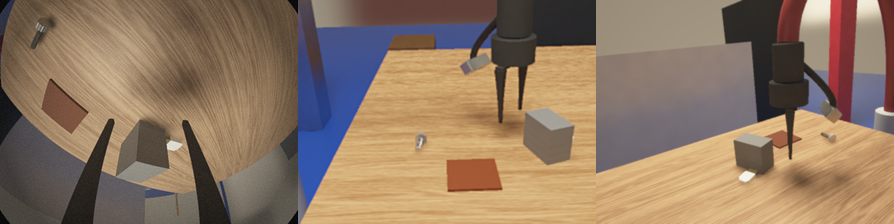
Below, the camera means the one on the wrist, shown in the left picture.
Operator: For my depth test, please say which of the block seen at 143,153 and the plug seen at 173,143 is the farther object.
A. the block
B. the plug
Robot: B. the plug
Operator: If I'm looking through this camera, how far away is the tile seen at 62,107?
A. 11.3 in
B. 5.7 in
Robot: B. 5.7 in
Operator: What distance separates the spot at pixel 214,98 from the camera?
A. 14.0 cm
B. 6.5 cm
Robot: A. 14.0 cm
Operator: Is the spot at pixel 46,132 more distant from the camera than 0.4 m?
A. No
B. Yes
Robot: A. No
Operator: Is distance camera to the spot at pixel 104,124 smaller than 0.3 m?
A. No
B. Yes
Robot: B. Yes
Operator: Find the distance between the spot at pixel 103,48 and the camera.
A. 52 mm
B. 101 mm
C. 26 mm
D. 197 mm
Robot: B. 101 mm
